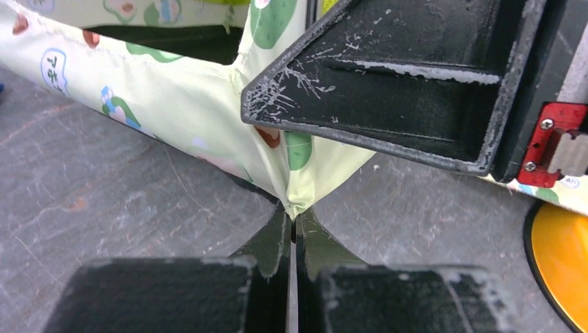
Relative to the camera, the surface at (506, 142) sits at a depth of 7.2cm.
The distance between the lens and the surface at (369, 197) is 37.1cm.
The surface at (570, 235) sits 33.4cm from the camera.
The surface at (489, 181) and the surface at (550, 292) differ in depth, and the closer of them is the surface at (550, 292).
